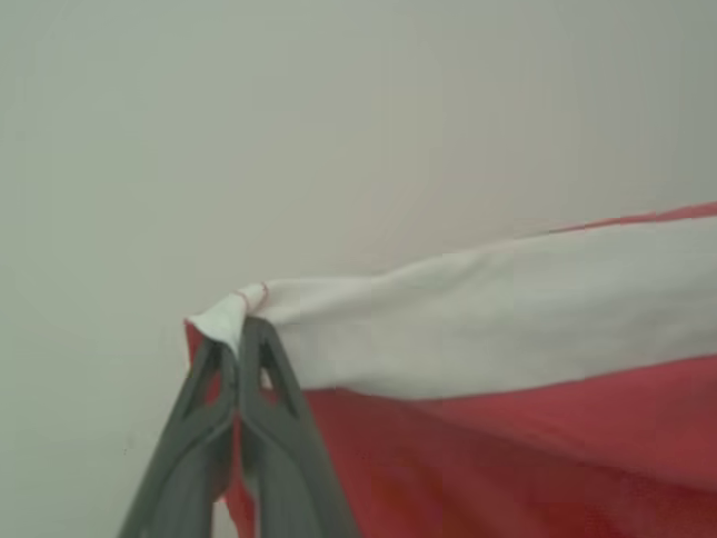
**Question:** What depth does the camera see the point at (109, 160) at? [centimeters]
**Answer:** About 20.0 cm

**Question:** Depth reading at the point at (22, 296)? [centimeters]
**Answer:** About 18.4 cm

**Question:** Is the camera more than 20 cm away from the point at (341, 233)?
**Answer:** Yes

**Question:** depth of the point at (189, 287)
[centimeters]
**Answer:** About 21.8 cm

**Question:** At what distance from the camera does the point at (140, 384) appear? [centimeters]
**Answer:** About 20.9 cm

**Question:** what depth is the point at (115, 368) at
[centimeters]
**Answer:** About 20.3 cm

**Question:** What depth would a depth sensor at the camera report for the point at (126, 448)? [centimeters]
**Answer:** About 20.6 cm

